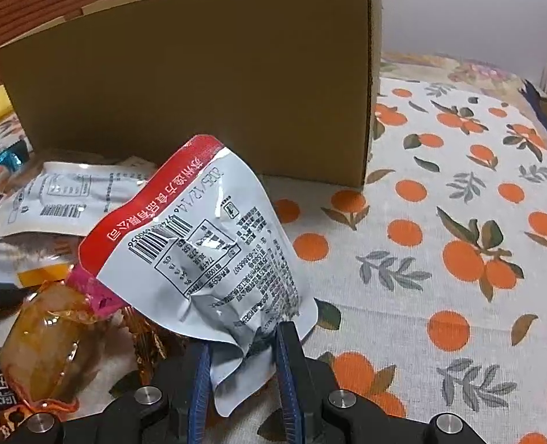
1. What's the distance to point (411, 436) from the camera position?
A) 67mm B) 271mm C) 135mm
A) 67mm
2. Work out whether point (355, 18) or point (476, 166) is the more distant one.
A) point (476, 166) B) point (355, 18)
A) point (476, 166)
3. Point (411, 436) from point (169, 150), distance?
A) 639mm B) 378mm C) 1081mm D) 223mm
D) 223mm
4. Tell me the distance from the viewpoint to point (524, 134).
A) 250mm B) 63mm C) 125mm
A) 250mm
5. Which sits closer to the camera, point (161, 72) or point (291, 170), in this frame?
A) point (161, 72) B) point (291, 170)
A) point (161, 72)
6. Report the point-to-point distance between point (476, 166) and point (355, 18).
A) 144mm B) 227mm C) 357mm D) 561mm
A) 144mm
